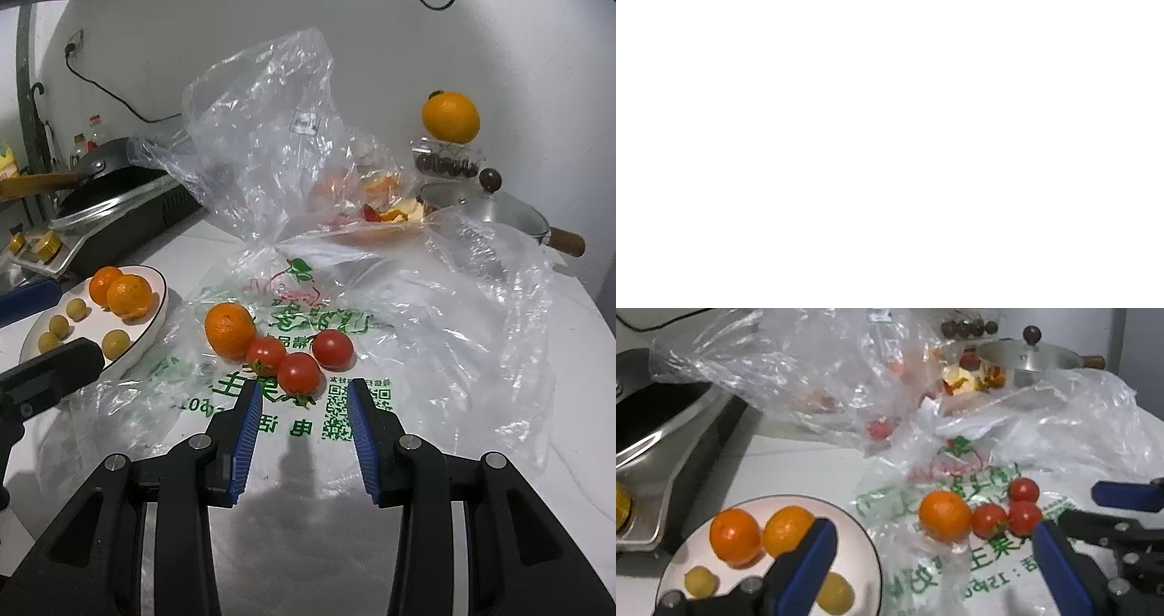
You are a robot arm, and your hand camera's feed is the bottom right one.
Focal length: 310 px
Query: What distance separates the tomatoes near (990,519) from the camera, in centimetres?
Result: 22 cm
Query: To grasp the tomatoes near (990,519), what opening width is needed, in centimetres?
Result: 3 cm
